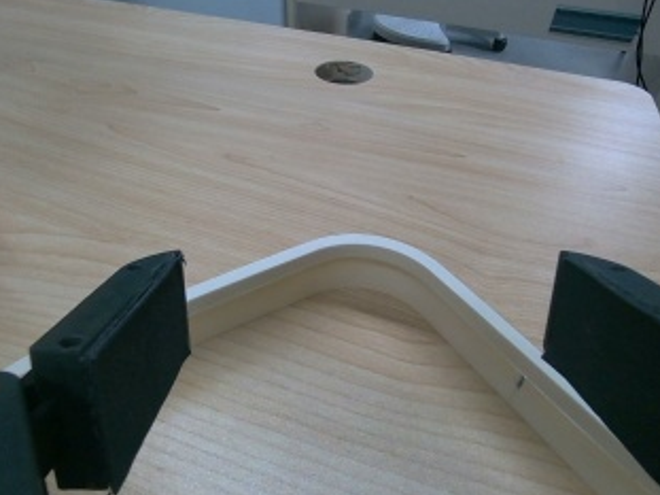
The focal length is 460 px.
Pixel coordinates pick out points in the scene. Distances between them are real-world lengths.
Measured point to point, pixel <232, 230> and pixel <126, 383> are 6.7 inches apart.
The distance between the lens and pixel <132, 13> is 19.0 inches.
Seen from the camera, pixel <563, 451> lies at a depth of 6.1 inches.
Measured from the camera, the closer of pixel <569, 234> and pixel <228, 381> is pixel <228, 381>.
